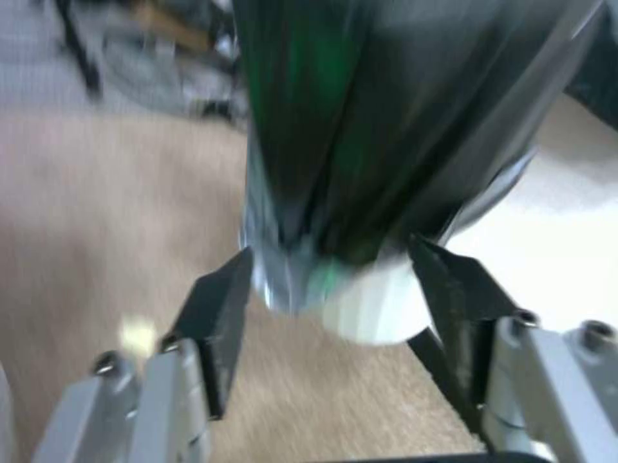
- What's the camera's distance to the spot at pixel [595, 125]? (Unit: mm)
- Estimated at 427mm.
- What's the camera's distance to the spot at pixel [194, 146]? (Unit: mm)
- Estimated at 695mm.
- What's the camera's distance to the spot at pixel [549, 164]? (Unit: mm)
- Estimated at 466mm.
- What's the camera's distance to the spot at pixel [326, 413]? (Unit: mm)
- Estimated at 471mm.
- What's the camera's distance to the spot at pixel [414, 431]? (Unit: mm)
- Estimated at 522mm.
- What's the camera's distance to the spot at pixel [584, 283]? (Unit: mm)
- Estimated at 453mm.
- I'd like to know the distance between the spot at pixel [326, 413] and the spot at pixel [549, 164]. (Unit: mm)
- About 439mm, straight-line.
